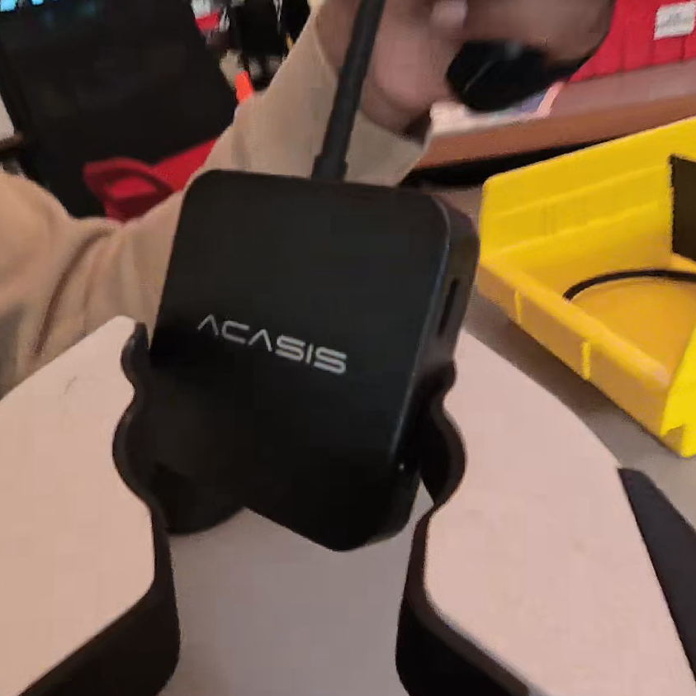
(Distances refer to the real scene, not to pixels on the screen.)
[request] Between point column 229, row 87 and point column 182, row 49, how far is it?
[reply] 11.0 centimetres.
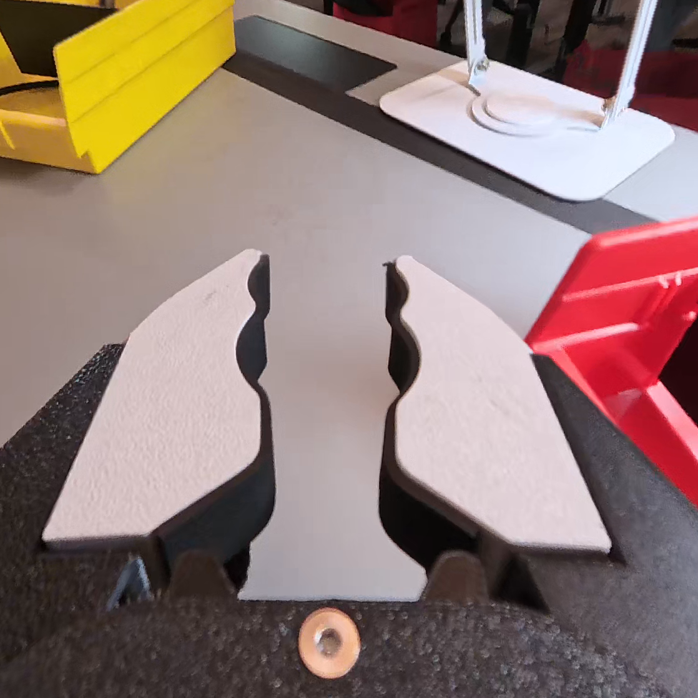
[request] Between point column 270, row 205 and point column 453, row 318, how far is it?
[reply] 29.6 centimetres.
